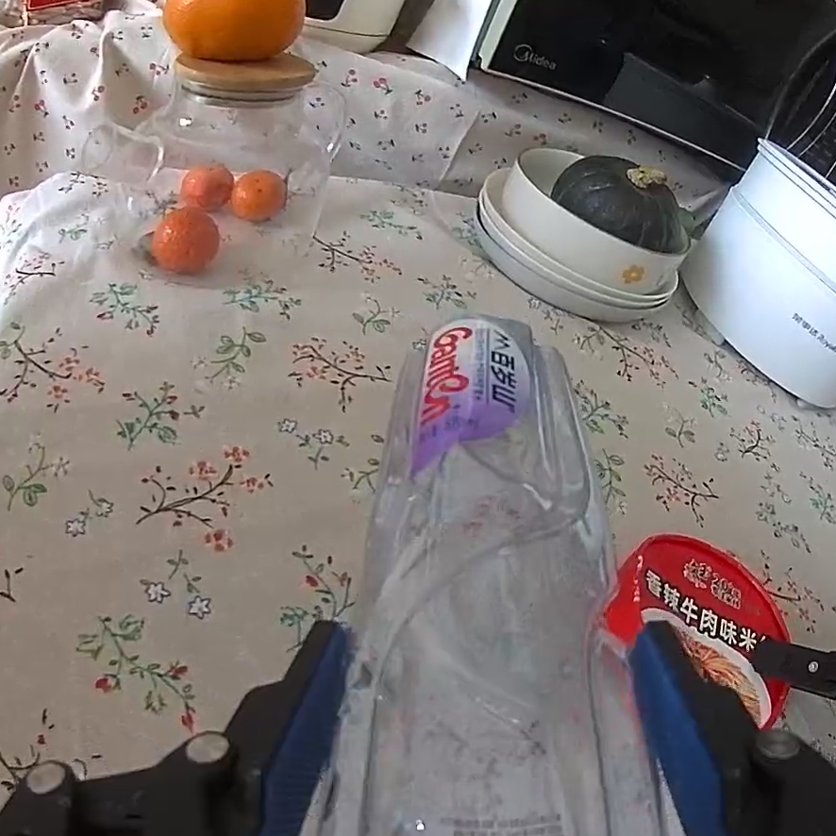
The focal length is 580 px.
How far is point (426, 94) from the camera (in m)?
0.415
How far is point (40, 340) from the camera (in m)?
0.229
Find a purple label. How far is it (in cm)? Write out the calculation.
Pixel: (475, 389)
Edge pixels: (421, 392), (524, 406)
Apparent span = √((524 - 421)² + (406 - 392)²) = 104 px
True span ≈ 2.8 cm
Distance from the camera = focal length × true span / apparent span = 580 × 2.8 / 104 = 15.6 cm
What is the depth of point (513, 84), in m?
0.438
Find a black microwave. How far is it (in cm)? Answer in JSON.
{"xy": [674, 14], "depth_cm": 37.1}
